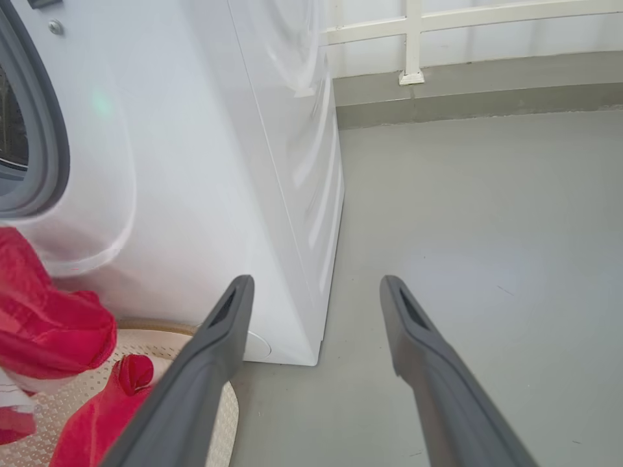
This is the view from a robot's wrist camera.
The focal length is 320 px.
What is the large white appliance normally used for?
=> It is normally used for washing clothes and other laundry.
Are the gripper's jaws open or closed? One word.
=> Open
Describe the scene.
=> A white front-loading machine stands on a smooth grey floor, with red fabric in and above a pale perforated basket at the lower left. Two dark gripper fingers reach in from the bottom, and a cream-coloured railing runs along a raised grey ledge at the back.
Which lies at a shorter distance from the camera: the point at column 446, row 246 or the point at column 185, row 280?
=> The point at column 185, row 280
Report the depth value at the clothes at pixel column 8, row 292. I need it in cm.
=> 24.9 cm
Check whether the distance from the camera to the point at column 122, row 117 is below 50 cm. True or false?
=> True
How far back from the lens is the washing machine at pixel column 204, row 163 in cm?
=> 23.7 cm
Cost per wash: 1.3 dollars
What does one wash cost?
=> 1.3 dollars
